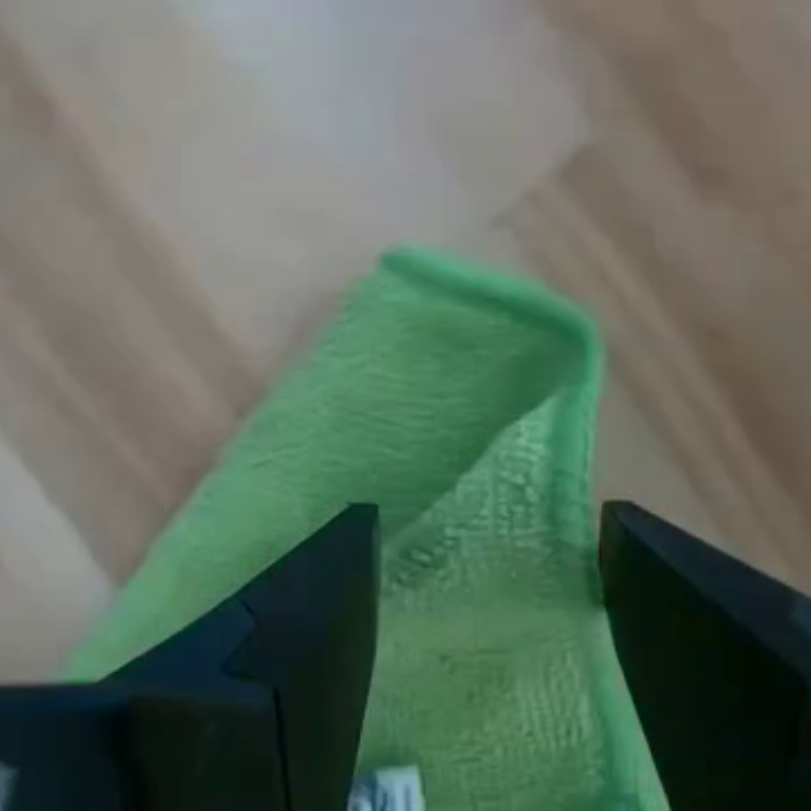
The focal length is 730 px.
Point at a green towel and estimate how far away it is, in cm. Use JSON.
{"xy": [424, 420], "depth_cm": 12.9}
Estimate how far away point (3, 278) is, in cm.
14.4
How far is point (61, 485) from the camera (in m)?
0.147
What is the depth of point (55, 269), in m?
0.141
